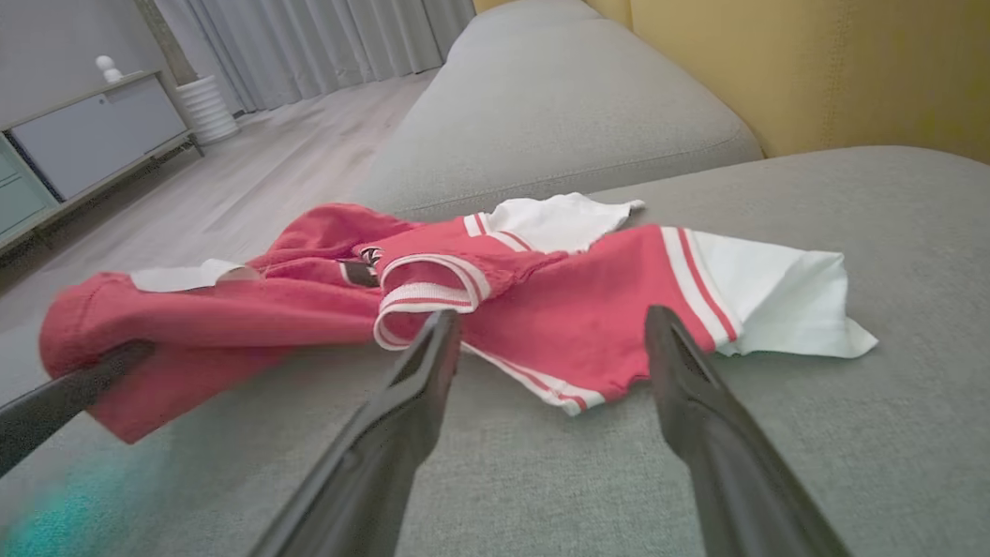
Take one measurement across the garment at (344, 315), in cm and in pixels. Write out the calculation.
True size ≈ 37.4 cm
Endpoints: (41, 334), (845, 285)
Apparent size = √((845 - 41)² + (334 - 285)²) = 805 px
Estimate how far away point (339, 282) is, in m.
0.291
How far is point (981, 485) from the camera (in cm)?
16.1
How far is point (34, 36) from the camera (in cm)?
207.1
